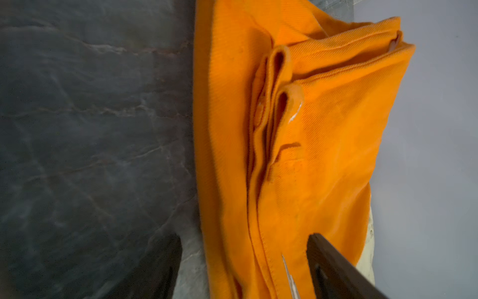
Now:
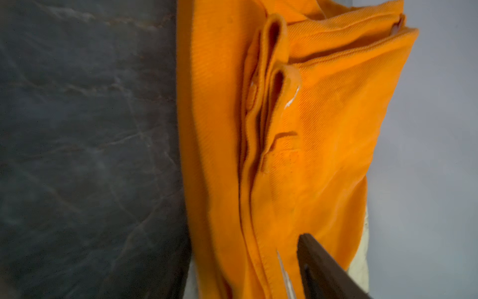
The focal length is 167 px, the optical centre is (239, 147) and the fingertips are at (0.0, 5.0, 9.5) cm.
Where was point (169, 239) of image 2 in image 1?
[184, 241]
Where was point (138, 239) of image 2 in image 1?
[158, 240]
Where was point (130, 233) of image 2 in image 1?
[151, 235]
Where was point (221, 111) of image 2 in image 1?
[232, 128]
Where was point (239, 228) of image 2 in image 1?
[247, 233]
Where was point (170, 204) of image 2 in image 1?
[185, 210]
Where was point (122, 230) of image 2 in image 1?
[145, 232]
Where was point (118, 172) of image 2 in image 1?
[142, 181]
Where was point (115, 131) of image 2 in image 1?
[141, 146]
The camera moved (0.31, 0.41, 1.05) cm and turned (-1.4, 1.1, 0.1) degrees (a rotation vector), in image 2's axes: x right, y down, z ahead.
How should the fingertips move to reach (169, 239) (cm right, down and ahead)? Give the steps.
Same point in image 1: (184, 241)
Lens distortion: small, but non-square pixels can throw off triangulation
Depth by eye ≈ 9.5 cm
Right of the camera ≈ -4.0 cm
Down from the camera ≈ 4.9 cm
From the fingertips = (right, down, depth) - fingertips = (-4.0, 4.9, 9.5) - (0.0, 5.0, 9.5) = (-4.0, -0.1, 0.0) cm
Between the fingers? maybe
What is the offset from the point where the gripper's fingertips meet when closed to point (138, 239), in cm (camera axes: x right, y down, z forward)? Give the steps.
Same point in image 1: (158, 240)
Lens distortion: small
Corrected for the turn = (158, 240) rotated by (1.4, -1.1, -0.1) degrees = (155, 236)
Parallax in x = 155 - 138 = 17 px
Pixels from centre = 155 - 239 = -84 px
Depth = (focal length * move right - pixels from centre * move ahead) / parallax = (167 * 0.31 - (-84) * 1.05) / 17 = (51.77 - (-88.2)) / 17 = 139.97 / 17 = 8.2 cm
Right of the camera ≈ -5.0 cm
Down from the camera ≈ 4.2 cm
From the fingertips = (right, down, depth) - fingertips = (-5.0, 4.2, 8.2) - (0.0, 5.0, 9.5) = (-5.0, -0.8, -1.3) cm
Between the fingers? maybe
